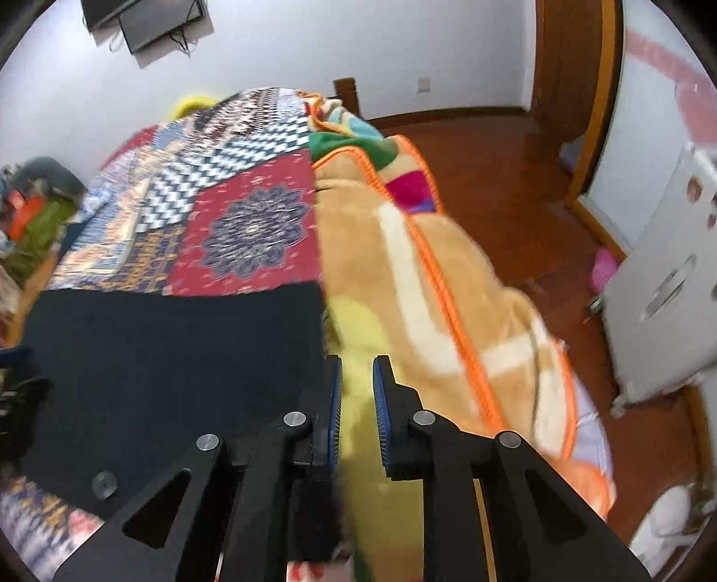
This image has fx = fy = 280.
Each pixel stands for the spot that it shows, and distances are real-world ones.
Q: I want to know how far the spot at (x=335, y=249) is from the spot at (x=285, y=260).
A: Around 4.8 centimetres.
Q: Looking at this photo, what's the depth of the spot at (x=577, y=343)?
A: It's about 68.9 centimetres away.
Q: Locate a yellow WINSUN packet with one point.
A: I don't see any yellow WINSUN packet in this image.
Q: quick q: the orange-trimmed tan blanket at (x=451, y=278) farther from cam than the spot at (x=134, y=192)?
A: No
